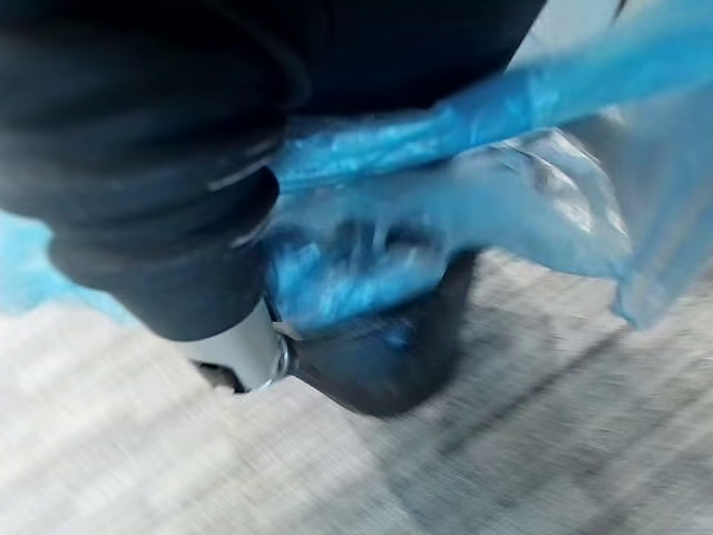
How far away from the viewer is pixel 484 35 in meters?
0.108

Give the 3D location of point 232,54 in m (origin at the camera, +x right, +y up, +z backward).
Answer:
(-0.025, 0.049, -0.073)

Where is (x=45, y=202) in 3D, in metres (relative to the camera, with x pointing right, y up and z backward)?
(-0.076, 0.020, -0.085)

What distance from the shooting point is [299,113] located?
0.388ft

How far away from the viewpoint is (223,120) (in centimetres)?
8.0

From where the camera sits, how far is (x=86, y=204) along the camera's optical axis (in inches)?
3.38

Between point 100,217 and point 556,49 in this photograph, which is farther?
point 556,49

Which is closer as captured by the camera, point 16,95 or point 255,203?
point 16,95

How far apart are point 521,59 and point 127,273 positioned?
18.8 cm

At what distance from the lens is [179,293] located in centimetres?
11.5

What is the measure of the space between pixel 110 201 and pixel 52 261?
0.028 m

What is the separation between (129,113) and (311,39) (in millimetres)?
48

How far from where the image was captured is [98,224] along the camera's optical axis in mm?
91

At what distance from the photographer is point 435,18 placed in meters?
0.125

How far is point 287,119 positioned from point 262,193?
2.7cm

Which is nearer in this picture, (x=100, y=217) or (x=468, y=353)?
(x=100, y=217)

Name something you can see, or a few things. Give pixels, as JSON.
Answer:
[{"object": "blue bag", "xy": [468, 212]}]

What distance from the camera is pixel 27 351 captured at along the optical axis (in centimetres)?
52.6
